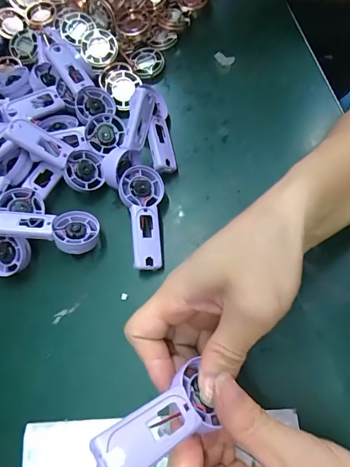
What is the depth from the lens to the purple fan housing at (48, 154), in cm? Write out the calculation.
Edge pixels: (11, 121), (104, 183)
True size parallel to the image plane ≈ 10.2 cm
Size in pixels = √((104 - 11)² + (183 - 121)²) = 112 px
Focal length ≈ 370 px
Distance = focal length · true size / size in pixels = 370 · 10.2 / 112 = 33.7 cm
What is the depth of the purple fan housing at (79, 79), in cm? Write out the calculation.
Edge pixels: (60, 43), (97, 115)
True size parallel to the image plane ≈ 8.3 cm
Size in pixels = √((97 - 60)² + (115 - 43)²) = 81 px
Distance = focal length · true size / size in pixels = 370 · 8.3 / 81 = 37.9 cm
